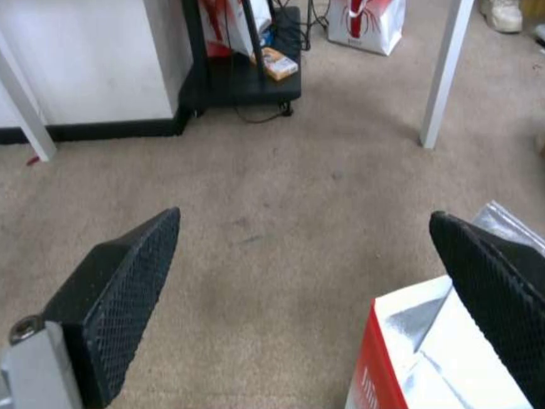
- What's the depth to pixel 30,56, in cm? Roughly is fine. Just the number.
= 90
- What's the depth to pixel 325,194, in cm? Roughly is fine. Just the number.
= 80
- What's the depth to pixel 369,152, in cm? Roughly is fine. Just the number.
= 90
